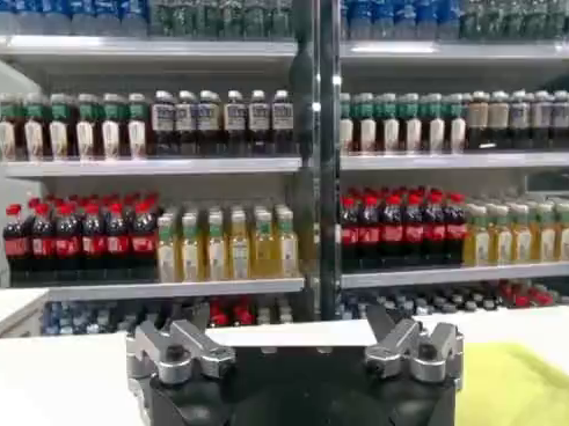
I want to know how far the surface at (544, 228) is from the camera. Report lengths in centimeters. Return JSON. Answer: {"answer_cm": 125.4}
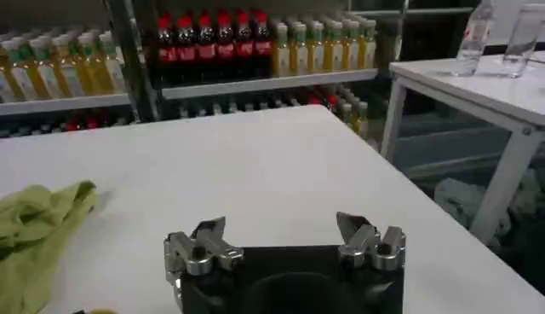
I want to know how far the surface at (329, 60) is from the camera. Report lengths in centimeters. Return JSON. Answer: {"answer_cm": 114.3}
